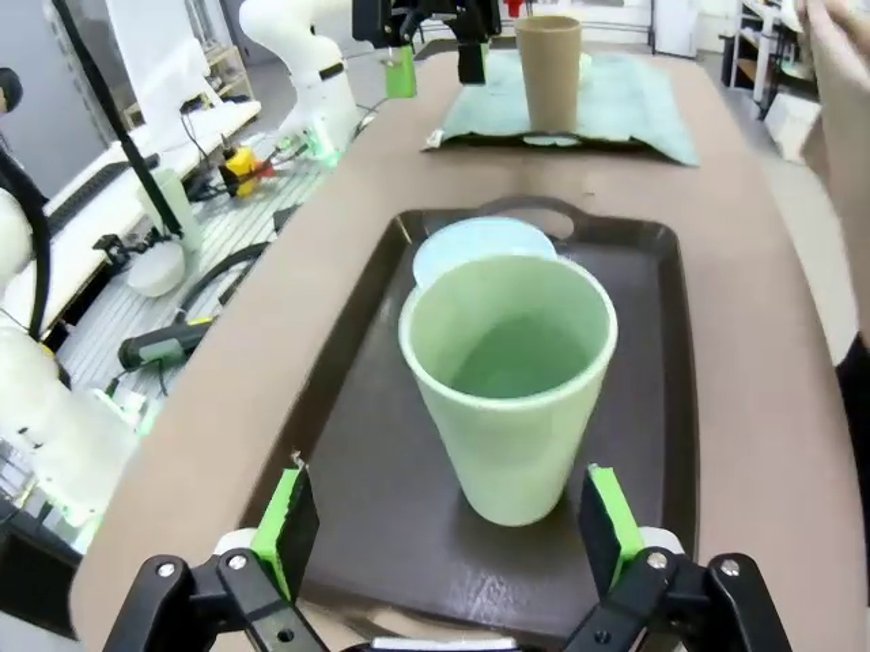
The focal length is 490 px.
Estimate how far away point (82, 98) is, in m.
2.054
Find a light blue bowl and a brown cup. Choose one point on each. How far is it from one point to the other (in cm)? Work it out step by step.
Light blue bowl: at (476, 238), depth ≈ 40.6 cm
Brown cup: at (548, 40), depth ≈ 50.6 cm
Difference in the image plane ≈ 29.0 cm
Depth difference = 50.6 - 40.6 = 10.0 cm
Total distance = √(difference in the image plane² + depth difference²) = √(29.0² + 10.0²) = 30.7 cm
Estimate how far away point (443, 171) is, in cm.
60.6
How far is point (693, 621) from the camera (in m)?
0.084
